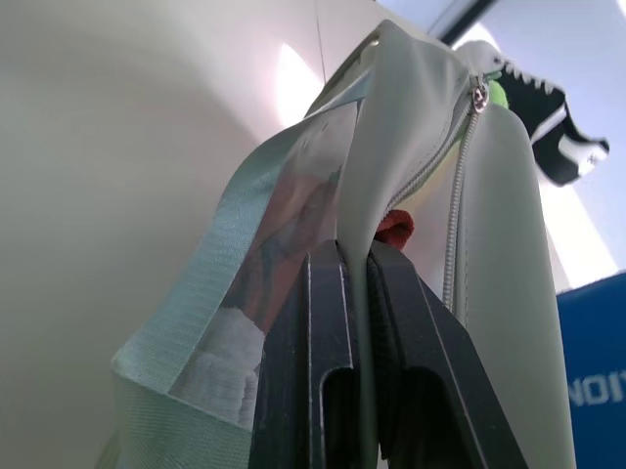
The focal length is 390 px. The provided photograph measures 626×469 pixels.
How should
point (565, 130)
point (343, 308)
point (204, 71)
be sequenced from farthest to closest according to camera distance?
point (565, 130)
point (204, 71)
point (343, 308)

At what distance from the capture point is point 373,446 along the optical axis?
6.4cm

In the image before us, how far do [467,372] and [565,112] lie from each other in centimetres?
58.7

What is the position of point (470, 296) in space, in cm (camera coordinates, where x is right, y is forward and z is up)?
(4.4, 10.5, -1.7)

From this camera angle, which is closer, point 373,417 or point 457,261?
point 373,417

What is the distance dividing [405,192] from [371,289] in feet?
0.155

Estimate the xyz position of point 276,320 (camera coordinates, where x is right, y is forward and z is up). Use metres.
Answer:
(-0.006, 0.066, -0.015)

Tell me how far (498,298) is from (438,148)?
0.051 metres

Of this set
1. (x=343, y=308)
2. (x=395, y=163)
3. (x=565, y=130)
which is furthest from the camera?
(x=565, y=130)

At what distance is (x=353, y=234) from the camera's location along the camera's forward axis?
0.280 ft

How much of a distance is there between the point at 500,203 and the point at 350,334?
0.276 feet

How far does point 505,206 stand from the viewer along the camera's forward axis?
12.0cm

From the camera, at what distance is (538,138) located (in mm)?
532

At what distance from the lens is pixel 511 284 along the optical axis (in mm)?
105

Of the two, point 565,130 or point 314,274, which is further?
point 565,130

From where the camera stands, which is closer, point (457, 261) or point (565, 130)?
point (457, 261)

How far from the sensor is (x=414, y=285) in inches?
2.80

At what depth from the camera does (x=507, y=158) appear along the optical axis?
0.434 feet

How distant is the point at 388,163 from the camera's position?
0.314 ft

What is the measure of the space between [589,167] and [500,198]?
515mm

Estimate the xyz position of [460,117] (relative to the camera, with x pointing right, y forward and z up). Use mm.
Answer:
(53, 136, 41)

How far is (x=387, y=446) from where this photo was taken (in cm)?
6.4

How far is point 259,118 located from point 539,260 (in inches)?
10.86
